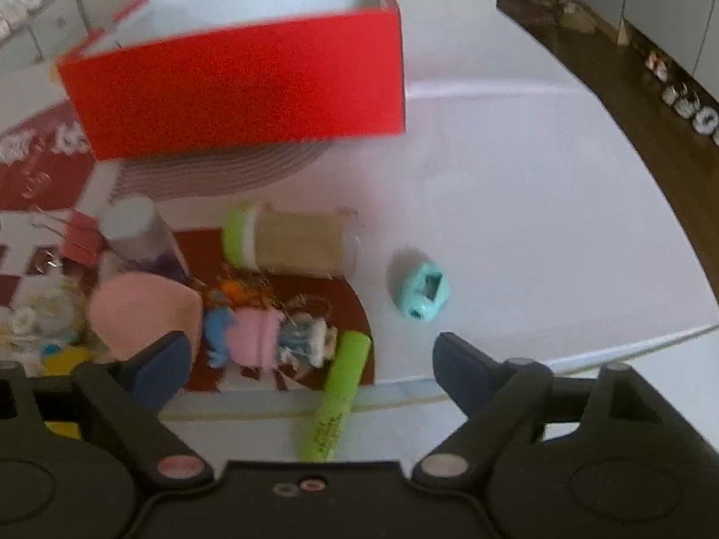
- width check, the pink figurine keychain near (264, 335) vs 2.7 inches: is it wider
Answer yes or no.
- no
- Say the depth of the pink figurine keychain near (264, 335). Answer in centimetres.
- That's 23.9 centimetres.
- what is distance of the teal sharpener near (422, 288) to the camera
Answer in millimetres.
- Depth: 259 millimetres.
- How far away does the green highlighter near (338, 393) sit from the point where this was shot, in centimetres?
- The depth is 22.4 centimetres.
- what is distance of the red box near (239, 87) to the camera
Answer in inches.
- Roughly 12.7 inches from the viewpoint.
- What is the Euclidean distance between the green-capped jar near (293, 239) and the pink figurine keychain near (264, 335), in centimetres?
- Looks like 6.1 centimetres.
